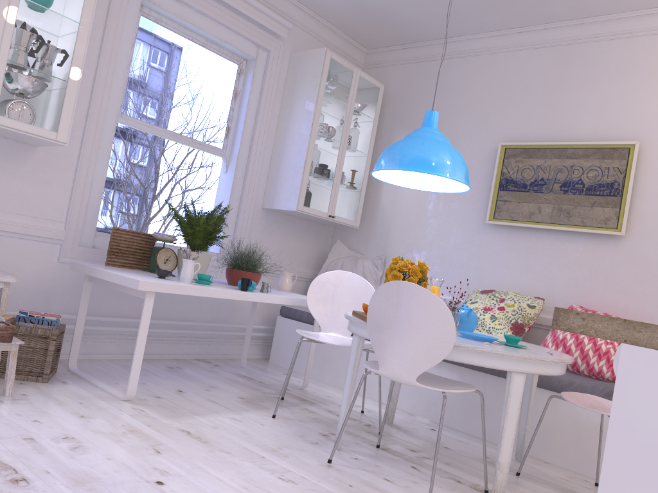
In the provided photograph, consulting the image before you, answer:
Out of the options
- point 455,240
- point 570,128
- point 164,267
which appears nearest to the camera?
point 164,267

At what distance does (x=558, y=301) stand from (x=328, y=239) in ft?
7.08

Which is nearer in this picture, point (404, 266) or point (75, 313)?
point (404, 266)

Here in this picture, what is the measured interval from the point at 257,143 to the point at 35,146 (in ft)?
5.63

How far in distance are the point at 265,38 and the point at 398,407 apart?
2969 mm

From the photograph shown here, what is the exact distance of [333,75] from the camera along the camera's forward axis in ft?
15.0

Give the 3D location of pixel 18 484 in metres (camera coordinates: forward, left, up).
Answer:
(1.78, 0.97, -0.74)

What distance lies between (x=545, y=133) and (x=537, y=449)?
2.26 metres

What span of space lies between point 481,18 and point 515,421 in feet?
10.4

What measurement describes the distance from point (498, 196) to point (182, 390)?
265 cm

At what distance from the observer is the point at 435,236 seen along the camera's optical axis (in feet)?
15.3

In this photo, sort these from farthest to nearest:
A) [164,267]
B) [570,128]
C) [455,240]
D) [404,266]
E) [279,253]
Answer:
[279,253]
[455,240]
[570,128]
[164,267]
[404,266]

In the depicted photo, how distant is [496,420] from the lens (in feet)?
11.1

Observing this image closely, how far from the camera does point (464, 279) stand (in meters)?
4.45

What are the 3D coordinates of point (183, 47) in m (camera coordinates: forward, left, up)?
(4.13, 1.06, 1.45)

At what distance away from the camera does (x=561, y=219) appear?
3.98m

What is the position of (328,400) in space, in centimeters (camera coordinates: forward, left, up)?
(369, 0, -100)

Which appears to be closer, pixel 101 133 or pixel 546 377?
pixel 546 377

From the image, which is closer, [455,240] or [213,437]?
[213,437]

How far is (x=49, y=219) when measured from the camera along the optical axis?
3.41 m

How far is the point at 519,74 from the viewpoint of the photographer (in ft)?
14.5

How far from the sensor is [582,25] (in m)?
4.11

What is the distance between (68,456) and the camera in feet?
6.76
